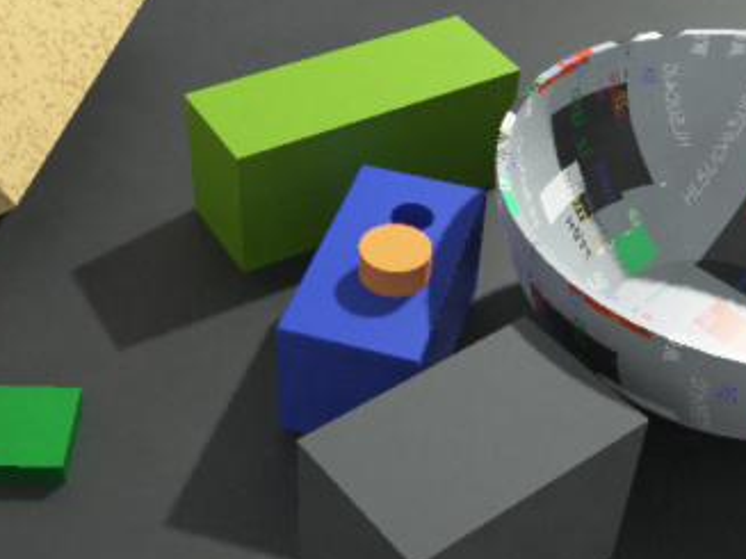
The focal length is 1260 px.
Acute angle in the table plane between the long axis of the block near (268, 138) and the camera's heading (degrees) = 58
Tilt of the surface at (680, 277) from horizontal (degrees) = 0
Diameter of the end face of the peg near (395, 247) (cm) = 2
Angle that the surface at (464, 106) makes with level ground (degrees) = 90
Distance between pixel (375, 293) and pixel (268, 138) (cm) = 8
